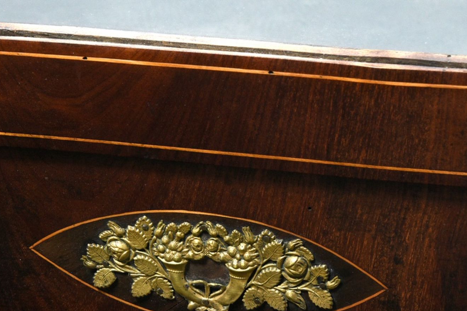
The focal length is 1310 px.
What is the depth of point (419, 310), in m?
0.743
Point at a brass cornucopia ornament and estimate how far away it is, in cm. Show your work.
Pixel: (216, 244)
Opposite edges: (88, 250), (338, 282)
Apparent size = √((338 − 88)² + (282 − 250)²) = 252 px
Real size ≈ 14.4 cm
Depth = focal length × real size ÷ apparent size = 1310 × 14.4 ÷ 252 = 74.9 cm
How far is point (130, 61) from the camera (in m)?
0.708
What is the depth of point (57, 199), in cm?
75.9
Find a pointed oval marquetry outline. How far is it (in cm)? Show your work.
Pixel: (214, 264)
Opposite edges: (32, 245), (385, 288)
Apparent size = √((385 − 32)² + (288 − 245)²) = 356 px
Real size ≈ 20.4 cm
Depth = focal length × real size ÷ apparent size = 1310 × 20.4 ÷ 356 = 75.1 cm
